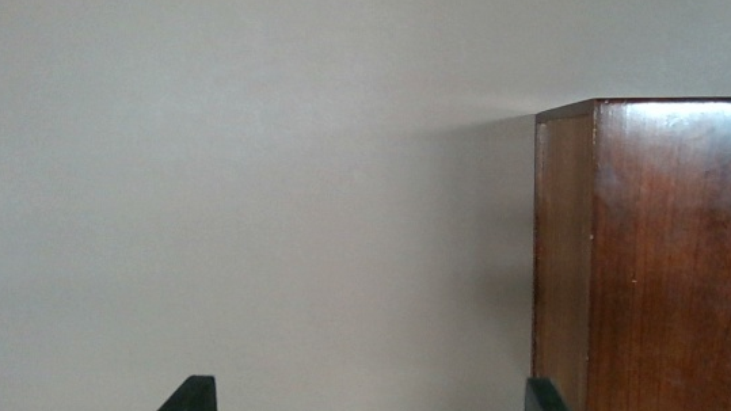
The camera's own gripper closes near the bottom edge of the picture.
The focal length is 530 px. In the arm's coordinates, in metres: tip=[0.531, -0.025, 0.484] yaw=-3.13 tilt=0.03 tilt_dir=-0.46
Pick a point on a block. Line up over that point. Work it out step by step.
Block: pixel (684, 210)
Spot straight below the gripper: (406, 227)
Error right in the image ≈ 0.234 m
Error up in the image ≈ 0.033 m
Image right, in the arm's axes = (cos(yaw), sin(yaw)) = (cos(-3.13), sin(-3.13)) = (-1.000, -0.012)
Image up, in the arm's axes = (-sin(yaw), cos(yaw)) = (0.012, -1.000)
Move = error right × image right + error up × image up = 0.234 × (-1.000, -0.012) + 0.033 × (0.012, -1.000) = (-0.234, -0.036) m
Target = tip + move = (0.531, -0.025) + (-0.234, -0.036) = (0.297, -0.061) m
Length of the move = √((-0.234)² + (-0.036)²) = 0.237 m
Already lined up (within 0.02 m)? 0.237 ≥ 0.02, so no
